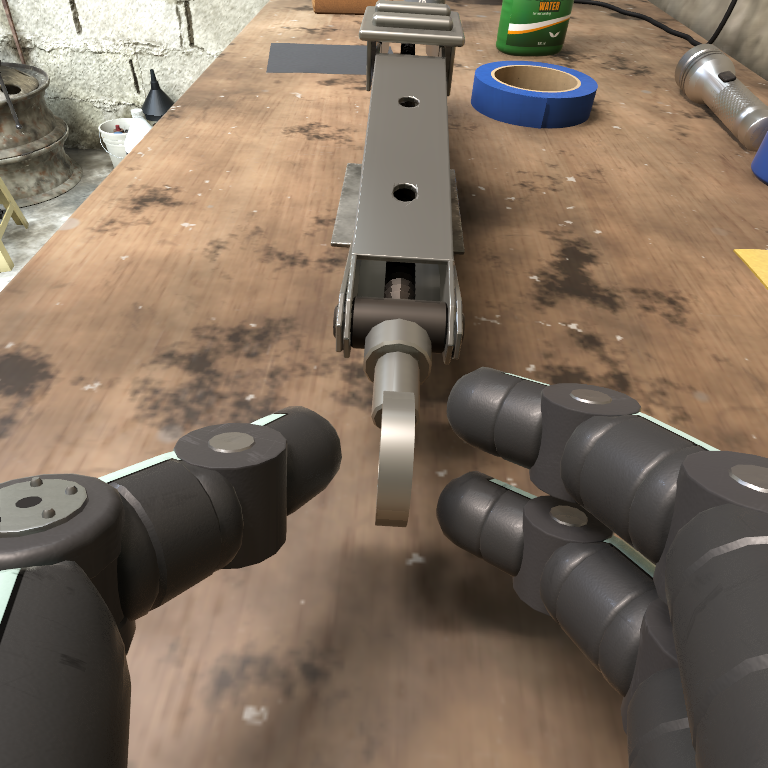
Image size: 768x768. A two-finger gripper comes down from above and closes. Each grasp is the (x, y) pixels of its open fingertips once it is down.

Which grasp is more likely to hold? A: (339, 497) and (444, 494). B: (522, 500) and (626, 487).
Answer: A

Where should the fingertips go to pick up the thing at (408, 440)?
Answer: [[337, 493], [447, 498]]

